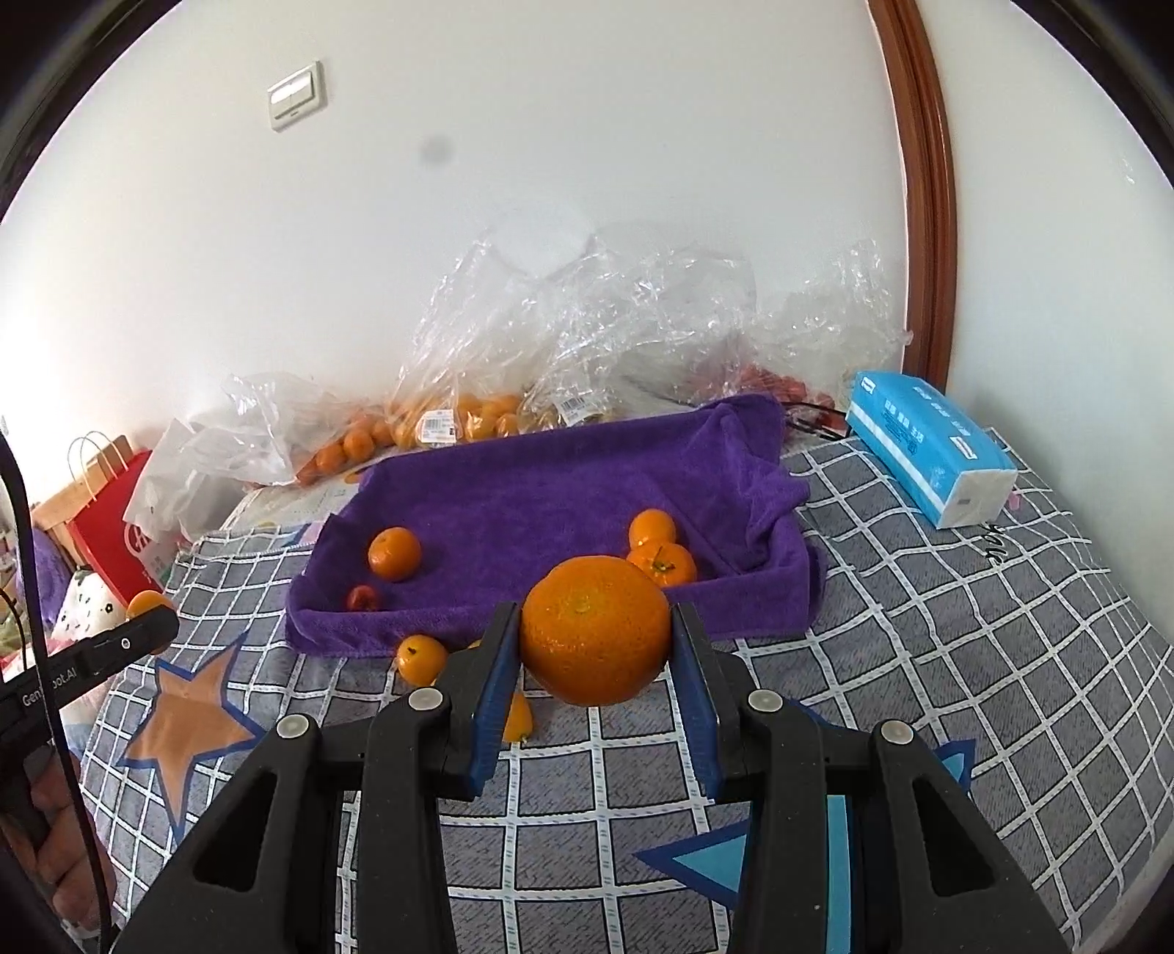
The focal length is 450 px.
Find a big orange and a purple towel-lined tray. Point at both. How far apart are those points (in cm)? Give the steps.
Big orange: pixel (596, 630), depth: about 10.2 cm
Purple towel-lined tray: pixel (495, 511), depth: about 36.9 cm
Gap across the image: about 8.6 cm
Depth gap = 36.9 - 10.2 = 26.7 cm
Total distance = sqrt(gap across the image^2 + depth gap^2) = sqrt(8.6^2 + 26.7^2) = 28.1 cm
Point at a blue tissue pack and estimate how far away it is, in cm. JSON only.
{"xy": [939, 455], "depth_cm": 25.4}
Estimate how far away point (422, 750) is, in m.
0.07
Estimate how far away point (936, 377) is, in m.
0.49
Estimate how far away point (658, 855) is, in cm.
14.5
